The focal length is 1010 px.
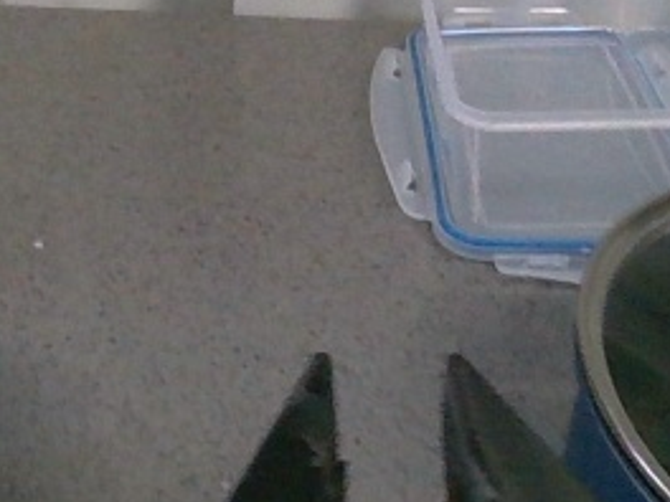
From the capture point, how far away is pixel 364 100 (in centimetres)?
53.5

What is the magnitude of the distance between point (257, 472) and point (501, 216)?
35.6 centimetres

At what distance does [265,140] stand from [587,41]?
0.208m

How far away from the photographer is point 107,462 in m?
0.345

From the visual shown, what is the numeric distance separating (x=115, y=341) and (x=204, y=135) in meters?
0.149

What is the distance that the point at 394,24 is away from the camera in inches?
23.87

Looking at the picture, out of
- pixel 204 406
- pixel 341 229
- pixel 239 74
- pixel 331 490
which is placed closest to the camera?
pixel 331 490

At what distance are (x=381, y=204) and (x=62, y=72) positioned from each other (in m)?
0.211

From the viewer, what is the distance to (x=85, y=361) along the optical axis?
0.381 m

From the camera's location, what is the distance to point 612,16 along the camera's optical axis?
1.907 feet

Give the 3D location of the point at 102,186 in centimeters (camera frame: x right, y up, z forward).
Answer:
(-10.9, 3.1, 47.1)

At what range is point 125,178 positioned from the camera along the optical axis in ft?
1.557

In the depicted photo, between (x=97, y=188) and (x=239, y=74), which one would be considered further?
(x=239, y=74)

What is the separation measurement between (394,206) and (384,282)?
5.5cm

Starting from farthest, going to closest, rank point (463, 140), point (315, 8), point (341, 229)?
point (315, 8) > point (341, 229) > point (463, 140)

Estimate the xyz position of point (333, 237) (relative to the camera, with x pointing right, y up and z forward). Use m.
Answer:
(-0.001, 0.007, 0.444)

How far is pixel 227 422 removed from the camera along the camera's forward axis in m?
0.360

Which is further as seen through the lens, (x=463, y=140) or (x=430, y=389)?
(x=463, y=140)

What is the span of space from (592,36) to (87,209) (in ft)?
1.017

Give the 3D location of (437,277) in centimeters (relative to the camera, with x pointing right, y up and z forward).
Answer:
(4.2, -1.0, 42.7)

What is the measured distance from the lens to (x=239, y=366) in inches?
15.03

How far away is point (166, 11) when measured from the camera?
614mm
